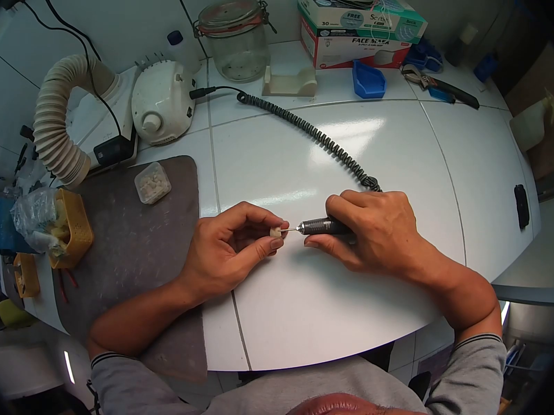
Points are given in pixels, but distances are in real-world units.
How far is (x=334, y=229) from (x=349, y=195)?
1.77 inches

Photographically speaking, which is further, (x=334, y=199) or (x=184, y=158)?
(x=184, y=158)

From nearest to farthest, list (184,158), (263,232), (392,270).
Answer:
(392,270) → (263,232) → (184,158)

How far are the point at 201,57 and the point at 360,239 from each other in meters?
0.444

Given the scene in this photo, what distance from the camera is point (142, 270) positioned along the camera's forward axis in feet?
0.911

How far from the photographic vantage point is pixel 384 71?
1.104ft

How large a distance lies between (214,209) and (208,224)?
0.287ft

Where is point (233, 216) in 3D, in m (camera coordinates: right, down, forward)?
(-0.046, 0.010, 0.223)

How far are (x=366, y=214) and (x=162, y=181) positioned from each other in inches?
11.60

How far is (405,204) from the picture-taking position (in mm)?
224

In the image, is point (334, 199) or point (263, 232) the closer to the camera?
point (334, 199)

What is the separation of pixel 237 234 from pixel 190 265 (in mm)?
71

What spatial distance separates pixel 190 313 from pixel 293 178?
257mm

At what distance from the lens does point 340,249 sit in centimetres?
23.6

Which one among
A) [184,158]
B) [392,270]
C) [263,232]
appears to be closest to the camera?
[392,270]

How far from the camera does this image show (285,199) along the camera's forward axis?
0.974 feet

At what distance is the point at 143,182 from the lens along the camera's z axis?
0.995 feet

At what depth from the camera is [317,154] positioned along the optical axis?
11.94 inches

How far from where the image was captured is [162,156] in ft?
1.043

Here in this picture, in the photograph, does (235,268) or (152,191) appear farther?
(152,191)

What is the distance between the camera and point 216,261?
0.715 feet

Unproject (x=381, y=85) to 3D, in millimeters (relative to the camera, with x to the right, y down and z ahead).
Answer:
(197, -224, 314)

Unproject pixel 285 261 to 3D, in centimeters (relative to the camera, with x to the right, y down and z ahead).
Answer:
(1.1, 7.3, 28.2)
